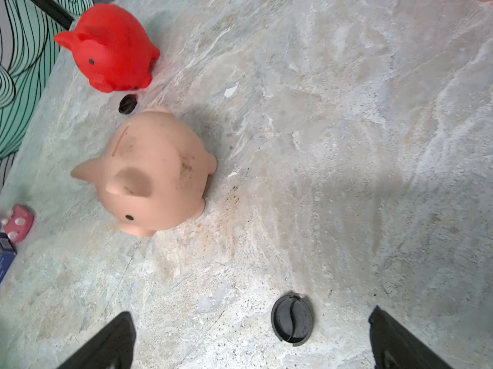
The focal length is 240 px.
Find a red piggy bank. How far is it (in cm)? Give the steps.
Position in the image: (109, 44)
Endpoints: (84, 74), (143, 27)
Apparent span = sqrt((143 - 84)**2 + (74 - 27)**2) = 75 px
Physical span ~ 11.2 cm
Distance from the camera = focal length * physical span / apparent span = 240 * 11.2 / 75 = 35.8 cm
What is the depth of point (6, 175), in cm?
58.1
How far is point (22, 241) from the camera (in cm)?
42.3
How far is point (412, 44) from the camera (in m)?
0.245
